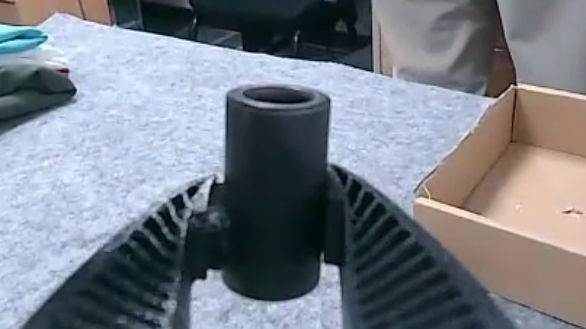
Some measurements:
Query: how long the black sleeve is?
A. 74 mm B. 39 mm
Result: B
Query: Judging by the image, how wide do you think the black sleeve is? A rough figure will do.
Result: 19 mm
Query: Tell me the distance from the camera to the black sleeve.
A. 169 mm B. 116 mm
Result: B
